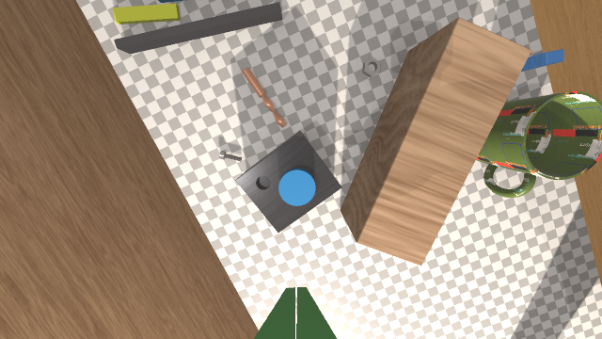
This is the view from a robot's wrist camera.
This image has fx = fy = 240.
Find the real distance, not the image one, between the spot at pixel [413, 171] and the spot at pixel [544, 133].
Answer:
207 mm
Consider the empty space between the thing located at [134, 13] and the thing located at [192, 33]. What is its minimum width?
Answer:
15 mm
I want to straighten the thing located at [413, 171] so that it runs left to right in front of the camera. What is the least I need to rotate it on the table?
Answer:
69 deg
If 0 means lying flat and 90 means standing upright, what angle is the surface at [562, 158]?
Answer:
88 deg
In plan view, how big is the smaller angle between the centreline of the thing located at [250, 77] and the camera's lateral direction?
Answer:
56 deg
